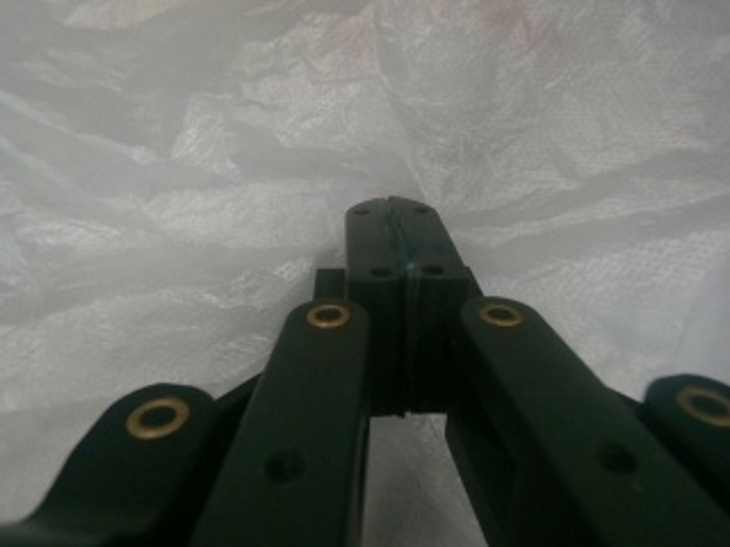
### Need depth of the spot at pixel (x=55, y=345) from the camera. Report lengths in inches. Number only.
3.9

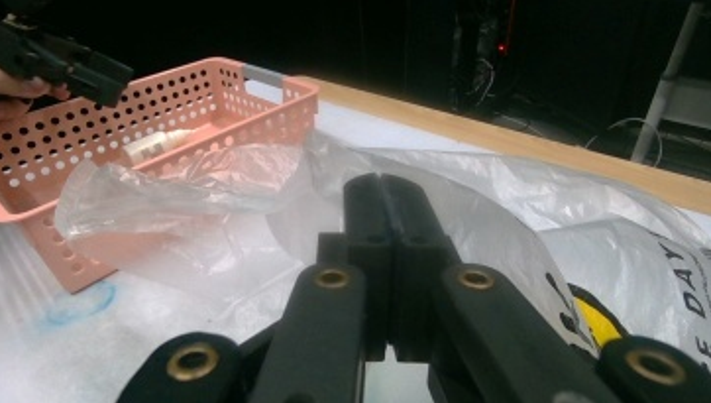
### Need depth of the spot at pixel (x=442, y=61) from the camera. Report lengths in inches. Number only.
63.9

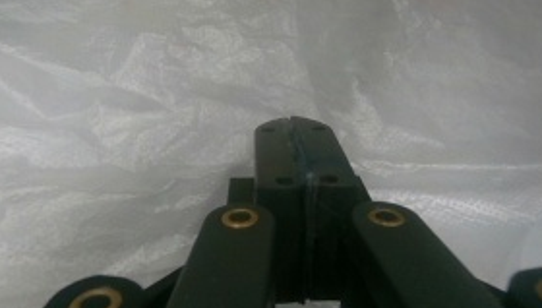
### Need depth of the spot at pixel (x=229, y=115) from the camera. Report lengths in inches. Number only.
4.7

